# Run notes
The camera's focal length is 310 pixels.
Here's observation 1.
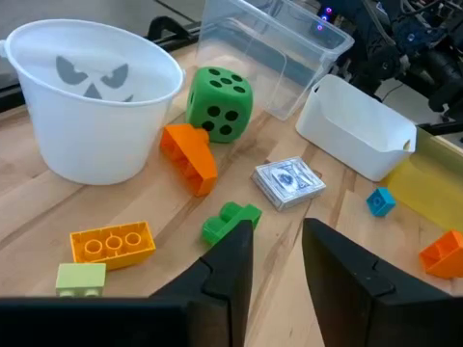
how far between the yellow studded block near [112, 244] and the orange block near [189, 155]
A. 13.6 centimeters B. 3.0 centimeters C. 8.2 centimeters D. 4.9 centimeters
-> A
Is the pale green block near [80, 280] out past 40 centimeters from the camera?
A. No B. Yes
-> A
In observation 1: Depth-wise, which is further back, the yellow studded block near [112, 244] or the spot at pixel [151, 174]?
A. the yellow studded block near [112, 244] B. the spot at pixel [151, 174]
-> B
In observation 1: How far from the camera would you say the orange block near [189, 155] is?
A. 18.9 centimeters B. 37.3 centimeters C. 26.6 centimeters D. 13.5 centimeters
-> B
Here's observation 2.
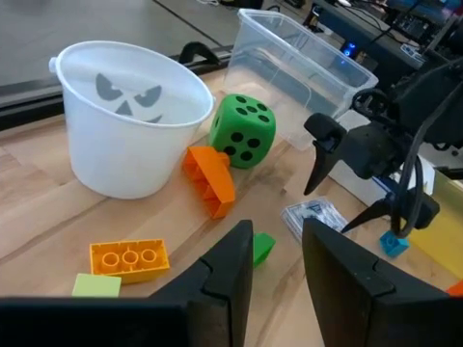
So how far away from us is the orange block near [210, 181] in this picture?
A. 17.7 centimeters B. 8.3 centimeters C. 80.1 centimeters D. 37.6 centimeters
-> D
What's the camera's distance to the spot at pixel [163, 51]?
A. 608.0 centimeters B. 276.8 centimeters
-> B
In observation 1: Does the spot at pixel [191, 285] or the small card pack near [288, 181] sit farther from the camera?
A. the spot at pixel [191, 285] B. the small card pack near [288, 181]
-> B
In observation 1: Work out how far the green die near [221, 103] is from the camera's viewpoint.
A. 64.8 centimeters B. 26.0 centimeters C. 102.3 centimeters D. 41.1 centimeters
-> D
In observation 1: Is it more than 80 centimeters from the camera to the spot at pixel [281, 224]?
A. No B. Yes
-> A
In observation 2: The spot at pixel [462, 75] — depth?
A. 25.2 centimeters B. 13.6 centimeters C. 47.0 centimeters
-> A
